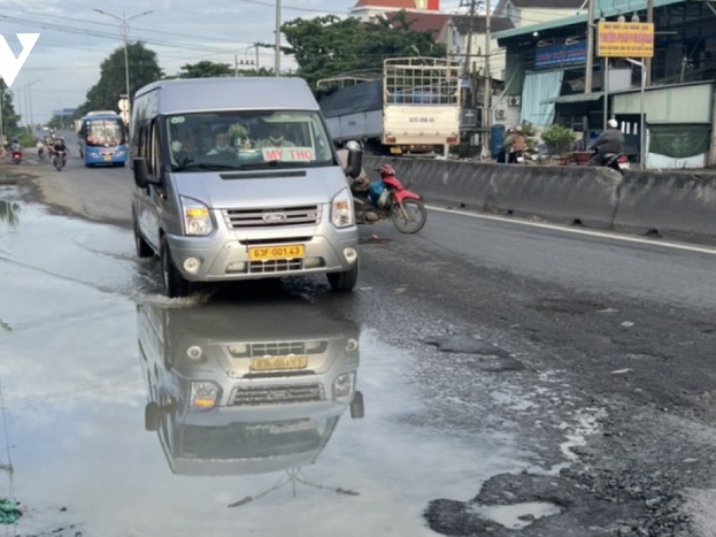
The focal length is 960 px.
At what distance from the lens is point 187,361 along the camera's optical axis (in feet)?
23.3

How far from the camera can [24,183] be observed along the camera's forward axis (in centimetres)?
3304

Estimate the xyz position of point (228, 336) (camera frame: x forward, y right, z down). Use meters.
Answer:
(7.98, -1.09, 0.57)

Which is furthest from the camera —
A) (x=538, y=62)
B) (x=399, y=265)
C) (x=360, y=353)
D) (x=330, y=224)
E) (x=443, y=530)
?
(x=538, y=62)

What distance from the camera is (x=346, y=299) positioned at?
960cm

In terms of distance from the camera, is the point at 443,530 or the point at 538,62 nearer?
the point at 443,530

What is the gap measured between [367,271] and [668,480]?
6.88 m

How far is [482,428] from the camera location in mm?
5515

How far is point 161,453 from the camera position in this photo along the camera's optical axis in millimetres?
5155

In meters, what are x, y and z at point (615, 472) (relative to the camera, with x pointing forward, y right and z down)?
(4.79, 1.27, 1.01)

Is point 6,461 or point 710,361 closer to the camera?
point 6,461

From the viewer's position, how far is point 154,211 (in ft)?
34.2

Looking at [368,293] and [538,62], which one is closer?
[368,293]

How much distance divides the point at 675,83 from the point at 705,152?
174 inches

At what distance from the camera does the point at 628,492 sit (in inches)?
178

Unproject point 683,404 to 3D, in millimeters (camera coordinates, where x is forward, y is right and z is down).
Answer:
(5861, 1964, 820)

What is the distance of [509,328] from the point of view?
26.4 ft

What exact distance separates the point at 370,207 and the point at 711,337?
777 cm

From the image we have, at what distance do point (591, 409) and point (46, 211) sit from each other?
17271mm

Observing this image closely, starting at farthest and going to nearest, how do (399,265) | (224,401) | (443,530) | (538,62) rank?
(538,62), (399,265), (224,401), (443,530)

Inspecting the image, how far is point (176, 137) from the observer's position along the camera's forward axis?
9982mm

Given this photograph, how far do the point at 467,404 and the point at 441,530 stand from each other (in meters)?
1.91

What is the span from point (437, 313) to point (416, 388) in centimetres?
243
